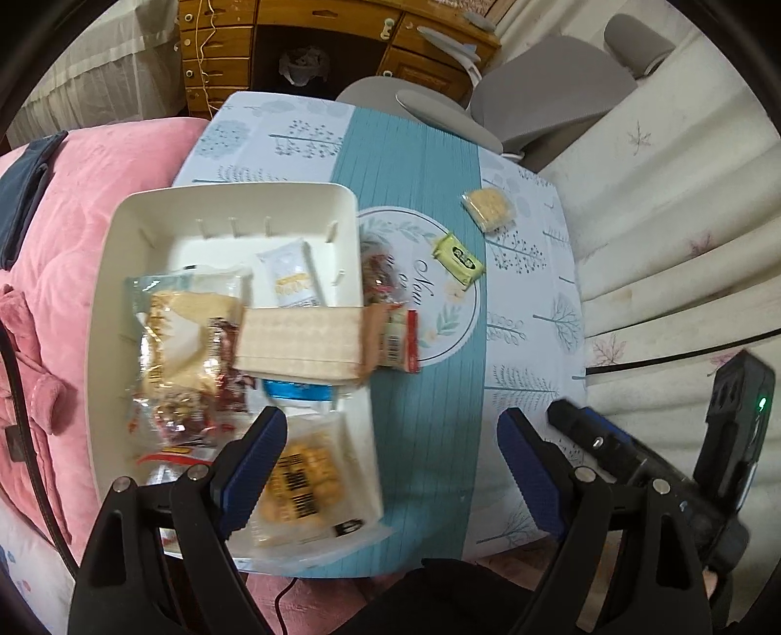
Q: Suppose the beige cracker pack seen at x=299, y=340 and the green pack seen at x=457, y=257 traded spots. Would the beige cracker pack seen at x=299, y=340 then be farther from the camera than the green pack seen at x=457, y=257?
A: yes
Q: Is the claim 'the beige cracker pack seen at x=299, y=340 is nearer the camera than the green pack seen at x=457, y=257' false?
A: no
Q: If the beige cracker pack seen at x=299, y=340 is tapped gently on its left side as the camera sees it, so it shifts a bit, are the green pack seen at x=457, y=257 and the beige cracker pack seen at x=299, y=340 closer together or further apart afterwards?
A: closer together
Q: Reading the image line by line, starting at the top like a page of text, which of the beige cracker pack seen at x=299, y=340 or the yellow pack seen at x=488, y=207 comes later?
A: the beige cracker pack
